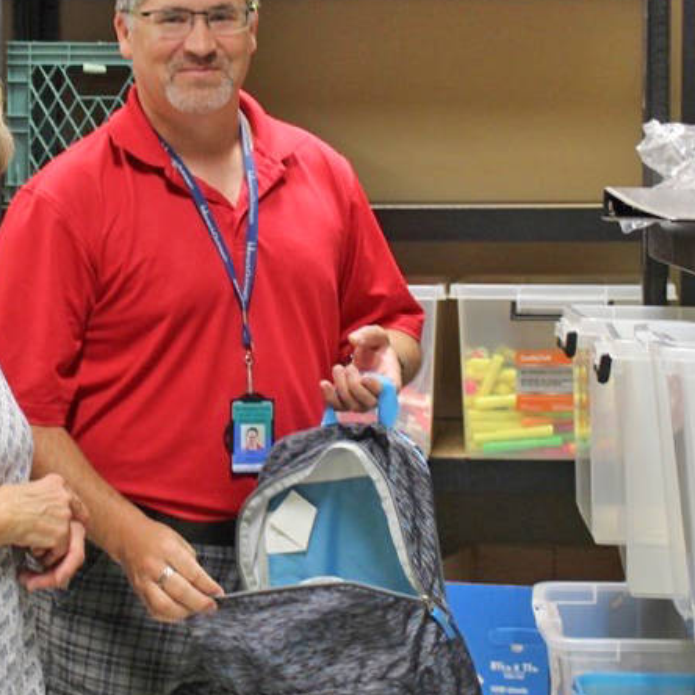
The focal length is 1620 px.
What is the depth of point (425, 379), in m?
3.068
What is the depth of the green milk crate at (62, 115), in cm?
309.3
